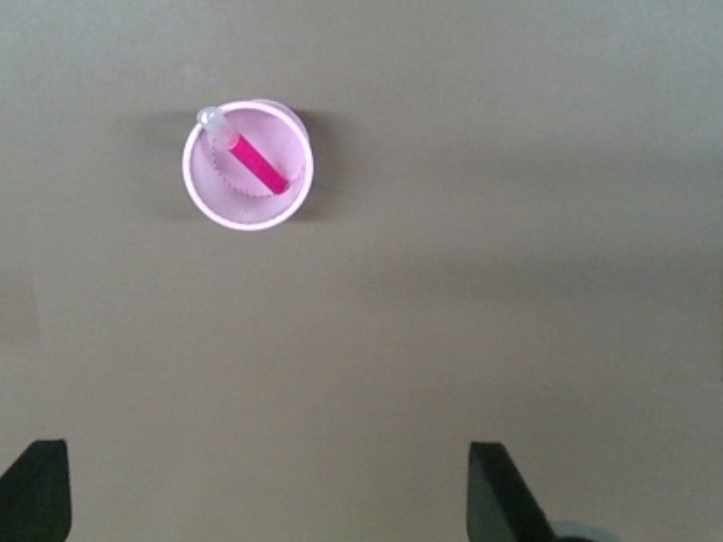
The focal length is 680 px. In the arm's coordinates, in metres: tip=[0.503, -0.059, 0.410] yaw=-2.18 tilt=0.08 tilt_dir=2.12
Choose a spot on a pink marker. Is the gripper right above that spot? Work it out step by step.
Pink marker: pixel (210, 116)
Spot straight below the gripper: (315, 222)
Error right in the picture ≈ -0.065 m
Error up in the picture ≈ 0.090 m
Picture right, in the arm's axes = (cos(yaw), sin(yaw)) = (cos(-2.18), sin(-2.18)) = (-0.572, -0.820)
Picture up, in the arm's axes = (-sin(yaw), cos(yaw)) = (0.820, -0.572)
Move = error right · picture right + error up · picture up = -0.065 · (-0.572, -0.820) + 0.090 · (0.820, -0.572) = (0.111, 0.002) m
Goal = tip + move = (0.503, -0.059) + (0.111, 0.002) = (0.614, -0.057) m
Length of the move = √(0.111² + 0.002²) = 0.111 m
Lined up (within 0.02 m)? 0.111 ≥ 0.02, so no
